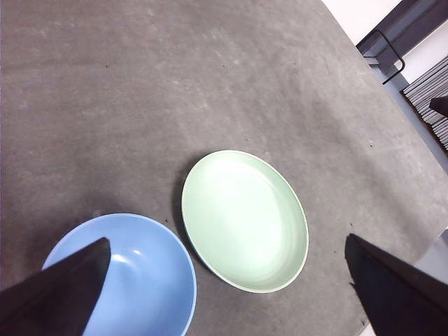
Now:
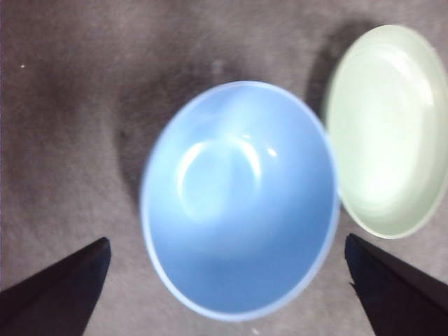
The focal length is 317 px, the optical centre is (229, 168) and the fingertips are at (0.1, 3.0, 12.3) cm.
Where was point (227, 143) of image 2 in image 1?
[111, 259]
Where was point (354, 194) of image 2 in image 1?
[237, 269]
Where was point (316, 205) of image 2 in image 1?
[182, 289]
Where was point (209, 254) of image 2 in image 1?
out of view
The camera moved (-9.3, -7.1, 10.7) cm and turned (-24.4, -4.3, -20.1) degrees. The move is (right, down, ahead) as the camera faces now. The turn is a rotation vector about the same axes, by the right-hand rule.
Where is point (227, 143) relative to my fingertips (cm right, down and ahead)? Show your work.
In image 1: (111, 259)
Lens distortion: small
With the camera's turn undone = (111, 259) rotated by (24.4, 4.3, 20.1) degrees = (138, 83)
Parallax in x = 138 - 227 = -89 px
Pixels from centre = 138 - 229 = -91 px
Depth = (focal length × move right - pixels from centre × move ahead) / parallax = (317 × (-9.3) - (-91) × 10.7) / (-89) = (-2948.1 - (-973.7)) / (-89) = -1974.4 / (-89) = 22.2 cm
Right of the camera = (x - centre x) × depth / focal length = (227 - 229) × 22.2 / 317 = -0.1 cm
Down from the camera = (y - centre y) × depth / focal length = (143 - 168) × 22.2 / 317 = -1.8 cm
Offset = (right, down, depth) - fingertips = (-0.1, -1.8, 22.2) - (0.1, 3.0, 12.3) = (-0.2, -4.8, 9.9) cm
Between the fingers? no
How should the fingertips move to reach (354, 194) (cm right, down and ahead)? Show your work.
In image 1: (237, 269)
Lens distortion: small
With the camera's turn undone = (237, 269) rotated by (24.4, 4.3, 20.1) degrees = (249, 134)
Parallax in x = 249 - 354 = -105 px
Pixels from centre = 249 - 229 = 20 px
Depth = (focal length × move right - pixels from centre × move ahead) / parallax = (317 × (-9.3) - 20 × 10.7) / (-105) = (-2948.1 - 214) / (-105) = -3162.1 / (-105) = 30.1 cm
Right of the camera = (x - centre x) × depth / focal length = (354 - 229) × 30.1 / 317 = 11.9 cm
Down from the camera = (y - centre y) × depth / focal length = (194 - 168) × 30.1 / 317 = 2.5 cm
Offset = (right, down, depth) - fingertips = (11.9, 2.5, 30.1) - (0.1, 3.0, 12.3) = (11.8, -0.5, 17.8) cm
Between the fingers? no
